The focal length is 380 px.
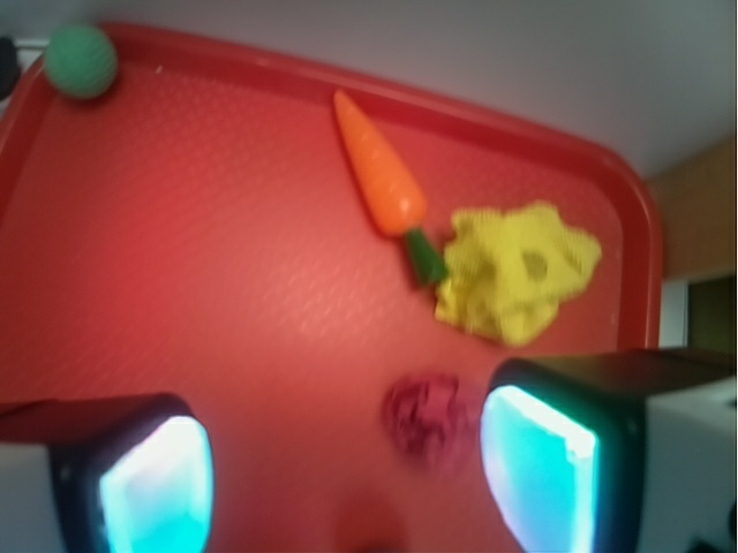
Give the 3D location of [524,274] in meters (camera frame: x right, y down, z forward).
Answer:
(0.082, -0.003, 0.177)

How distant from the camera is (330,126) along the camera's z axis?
0.229 meters

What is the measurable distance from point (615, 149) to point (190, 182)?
26.3 centimetres

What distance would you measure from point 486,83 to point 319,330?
0.170 meters

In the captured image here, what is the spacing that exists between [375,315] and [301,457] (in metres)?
0.085

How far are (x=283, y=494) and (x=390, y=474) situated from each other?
5.7cm

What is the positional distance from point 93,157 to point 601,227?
31.4 cm

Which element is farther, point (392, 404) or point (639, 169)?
point (639, 169)

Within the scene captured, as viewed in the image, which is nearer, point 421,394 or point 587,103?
point 421,394

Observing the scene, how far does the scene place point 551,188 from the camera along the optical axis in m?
0.237

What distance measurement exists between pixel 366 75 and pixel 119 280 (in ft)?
0.605

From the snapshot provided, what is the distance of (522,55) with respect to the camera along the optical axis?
0.191 meters

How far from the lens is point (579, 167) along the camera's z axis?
0.235 m

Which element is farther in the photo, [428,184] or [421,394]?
[428,184]

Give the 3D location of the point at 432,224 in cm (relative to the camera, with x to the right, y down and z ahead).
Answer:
(4.9, -3.4, 22.5)

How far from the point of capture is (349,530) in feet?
0.636

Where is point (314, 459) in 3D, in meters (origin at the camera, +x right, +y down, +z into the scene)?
(-0.019, 0.093, 0.198)

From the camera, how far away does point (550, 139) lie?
0.748ft

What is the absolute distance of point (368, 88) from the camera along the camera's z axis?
22.2 centimetres

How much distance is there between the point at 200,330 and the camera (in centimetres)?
20.3

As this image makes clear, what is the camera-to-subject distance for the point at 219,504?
0.623 ft
